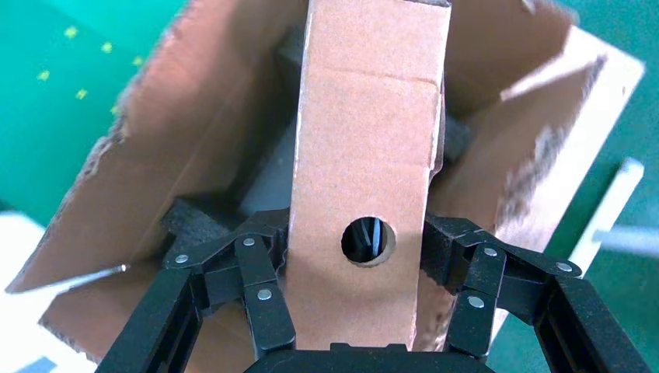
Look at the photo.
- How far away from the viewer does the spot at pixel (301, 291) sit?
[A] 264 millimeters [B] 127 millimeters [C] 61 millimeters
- B
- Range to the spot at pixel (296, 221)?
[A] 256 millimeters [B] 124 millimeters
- B
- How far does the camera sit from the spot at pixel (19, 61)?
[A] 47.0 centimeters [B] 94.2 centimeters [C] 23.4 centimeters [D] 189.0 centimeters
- A
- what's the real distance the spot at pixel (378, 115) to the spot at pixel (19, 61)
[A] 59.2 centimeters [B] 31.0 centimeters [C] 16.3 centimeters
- A
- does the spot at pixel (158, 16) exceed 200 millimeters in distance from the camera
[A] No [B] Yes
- B
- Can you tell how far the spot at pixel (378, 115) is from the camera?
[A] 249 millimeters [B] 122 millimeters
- B
